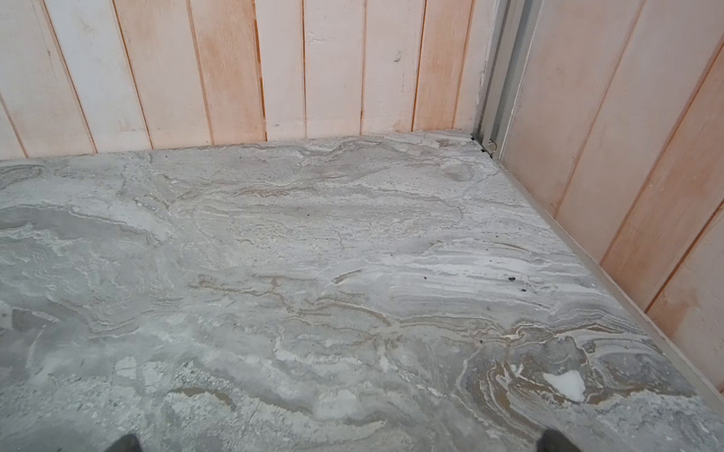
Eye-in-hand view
[request] How much distance separates the camera from point (x=34, y=289)? Use inches. Roughly is fine. Digits only.
[reply] 10
[request] From this vantage point, how far off is point (x=71, y=323)? Use inches. Roughly is fine. Digits only.
[reply] 9
[request] Point (x=116, y=286) or point (x=584, y=91), farther from camera?
[reply] point (x=584, y=91)
[request] Estimate, in the real 3D scene, the distance from point (x=34, y=289) to point (x=116, y=286). Use inches. Roughly is fine. Digits only.
[reply] 2
[request] Assess if point (x=617, y=138) is at a larger distance from the camera than point (x=16, y=382).
[reply] yes
[request] How far away does point (x=35, y=394) sit from the point where this was shot? Use inches. Roughly is fine. Digits only.
[reply] 8
[request] How far is it from point (x=16, y=382) over to point (x=584, y=91)? Use inches. Roughly is fine. Digits only.
[reply] 19
